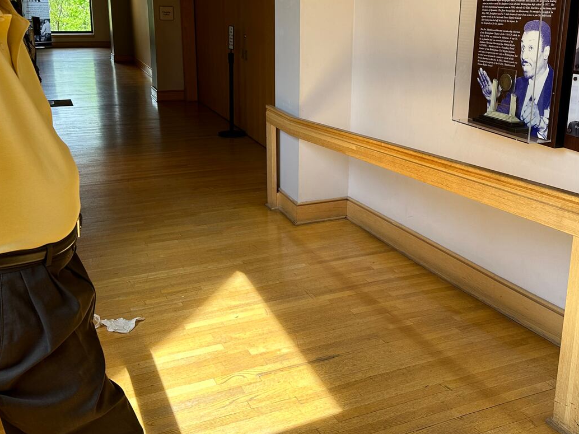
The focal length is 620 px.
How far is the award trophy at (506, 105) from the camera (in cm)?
312.3
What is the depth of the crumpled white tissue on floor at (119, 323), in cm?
322.1
